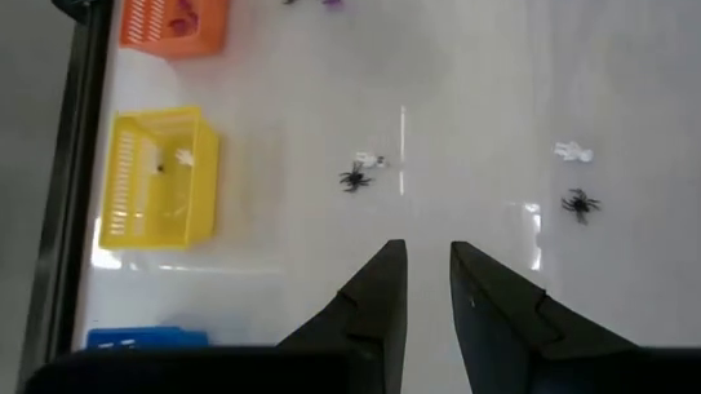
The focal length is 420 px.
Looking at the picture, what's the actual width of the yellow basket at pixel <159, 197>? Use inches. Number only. 4.7
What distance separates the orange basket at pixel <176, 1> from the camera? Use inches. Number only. 21.4
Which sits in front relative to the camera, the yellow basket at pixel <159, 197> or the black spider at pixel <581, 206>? black spider
